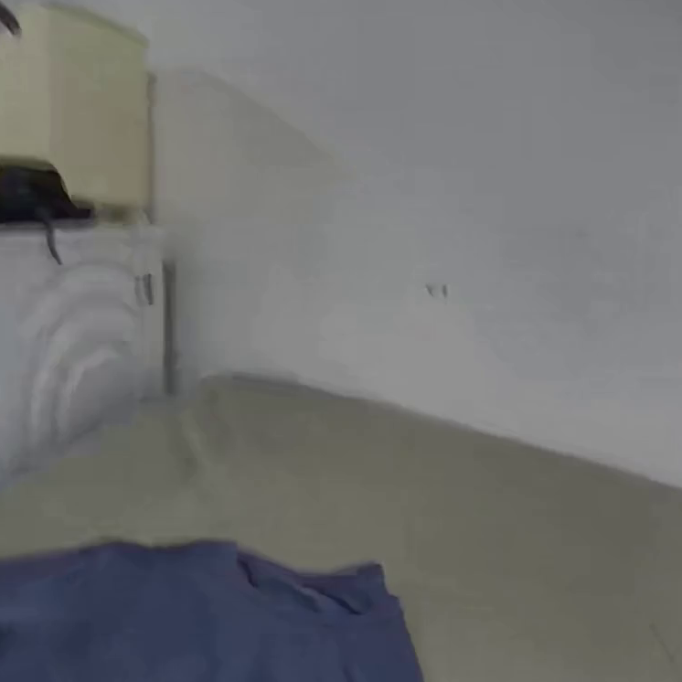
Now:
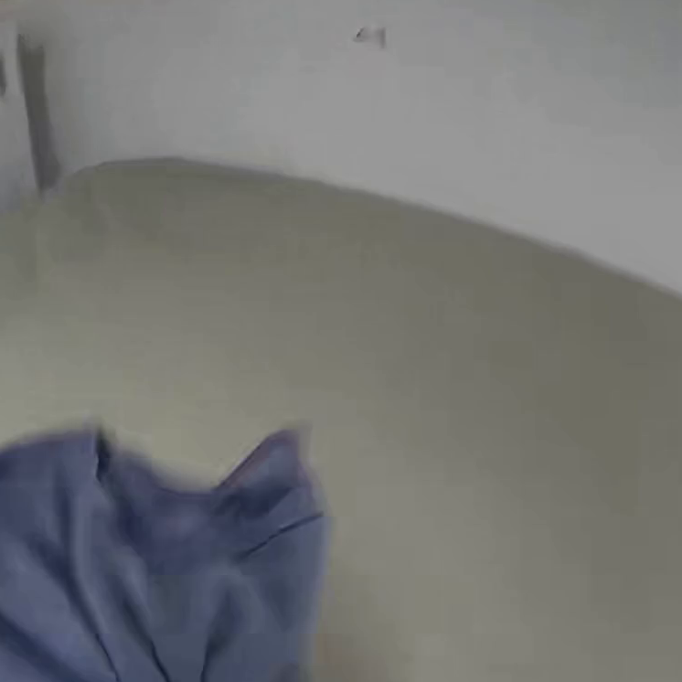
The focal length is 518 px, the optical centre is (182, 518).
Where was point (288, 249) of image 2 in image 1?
[377, 470]
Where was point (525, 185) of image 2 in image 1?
[557, 410]
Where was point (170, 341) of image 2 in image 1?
[305, 533]
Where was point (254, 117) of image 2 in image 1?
[346, 349]
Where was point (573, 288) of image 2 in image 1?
[589, 497]
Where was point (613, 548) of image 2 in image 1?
[599, 674]
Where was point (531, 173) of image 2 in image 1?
[562, 400]
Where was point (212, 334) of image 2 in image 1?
[332, 531]
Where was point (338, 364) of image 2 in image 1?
[417, 558]
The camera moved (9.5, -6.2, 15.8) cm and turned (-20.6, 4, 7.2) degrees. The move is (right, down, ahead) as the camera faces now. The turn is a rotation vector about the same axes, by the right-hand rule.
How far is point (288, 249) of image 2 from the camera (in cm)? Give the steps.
Same point in image 1: (377, 470)
Lens distortion: too large to triangulate
Estimated depth ≈ 50.5 cm
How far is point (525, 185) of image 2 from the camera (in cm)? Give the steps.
Same point in image 1: (557, 410)
Lens distortion: too large to triangulate
Estimated depth ≈ 62.2 cm
